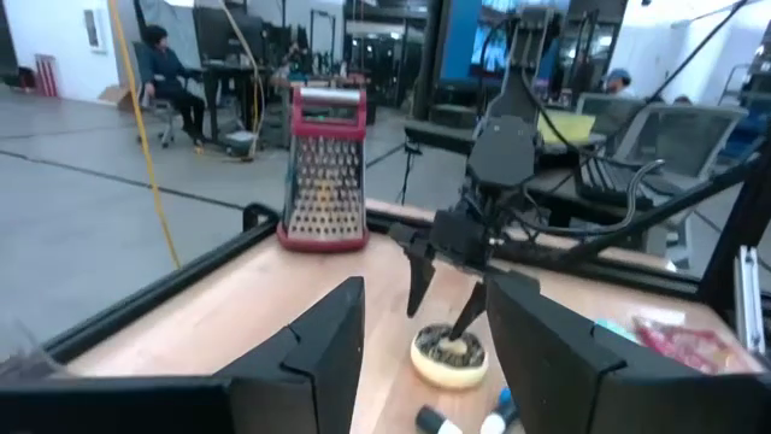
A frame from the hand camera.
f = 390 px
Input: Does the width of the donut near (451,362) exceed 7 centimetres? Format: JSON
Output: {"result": false}
